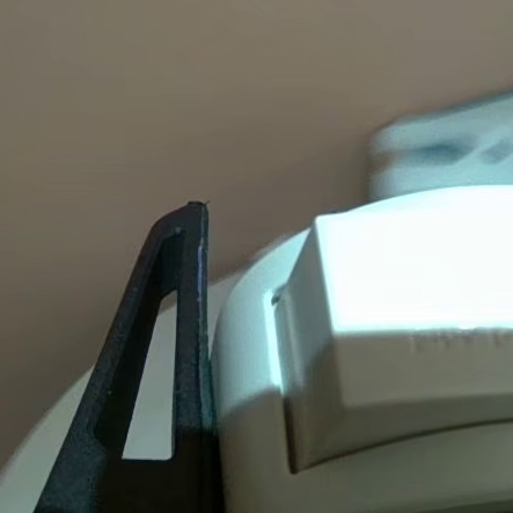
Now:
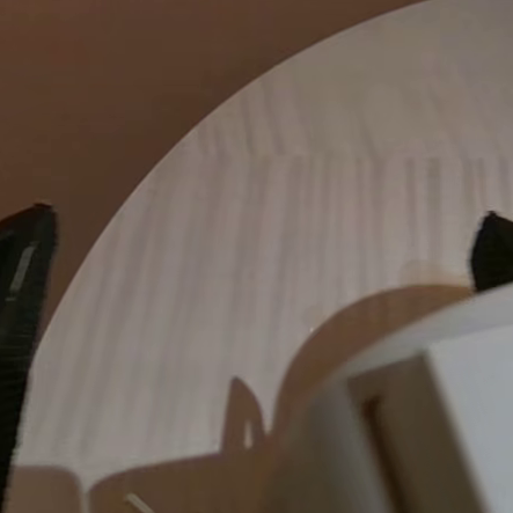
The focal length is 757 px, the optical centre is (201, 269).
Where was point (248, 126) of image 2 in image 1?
[36, 457]
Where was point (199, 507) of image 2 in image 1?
out of view
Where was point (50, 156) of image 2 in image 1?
out of view
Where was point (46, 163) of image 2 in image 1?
out of view
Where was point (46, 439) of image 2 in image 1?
out of view
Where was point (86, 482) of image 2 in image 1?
out of view
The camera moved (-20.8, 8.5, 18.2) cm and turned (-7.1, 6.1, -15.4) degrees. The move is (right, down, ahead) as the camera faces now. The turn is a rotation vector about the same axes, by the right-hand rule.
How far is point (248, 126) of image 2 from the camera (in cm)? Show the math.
In image 1: (36, 457)
Lens distortion: small
Without the rotation = (36, 457) rotated by (7.1, -6.1, 15.4) degrees = (-78, 304)
Shift in x = -78 − 248 = -326 px
Pixels from centre = -78 − 201 = -279 px
Depth = (focal length × move right − pixels from centre × move ahead) ÷ shift = (757 × (-20.8) − (-279) × 18.2) ÷ (-326) = (-15745.6 − (-5077.8)) ÷ (-326) = -10667.8 ÷ (-326) = 32.7 cm
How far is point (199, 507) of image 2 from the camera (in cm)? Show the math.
In image 1: out of view, so can't triangulate
Estimated depth ≈ 24.8 cm
